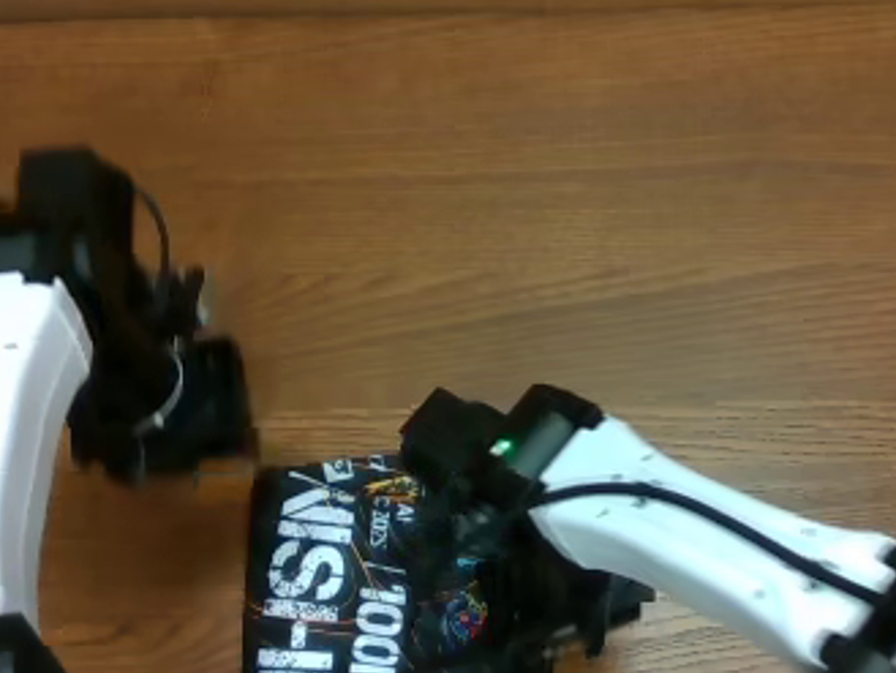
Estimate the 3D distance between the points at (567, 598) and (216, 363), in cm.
24.7
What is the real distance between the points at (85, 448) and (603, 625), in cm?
32.7
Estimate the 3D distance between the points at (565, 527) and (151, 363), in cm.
25.1
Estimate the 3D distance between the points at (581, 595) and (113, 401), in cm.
28.5
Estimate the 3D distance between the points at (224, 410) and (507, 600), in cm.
20.8
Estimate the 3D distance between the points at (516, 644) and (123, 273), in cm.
31.7
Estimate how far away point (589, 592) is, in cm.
74.1
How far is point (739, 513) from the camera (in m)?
0.54
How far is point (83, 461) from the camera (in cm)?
72.2
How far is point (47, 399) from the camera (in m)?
0.53
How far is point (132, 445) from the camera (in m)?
0.72
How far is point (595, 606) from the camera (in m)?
0.76
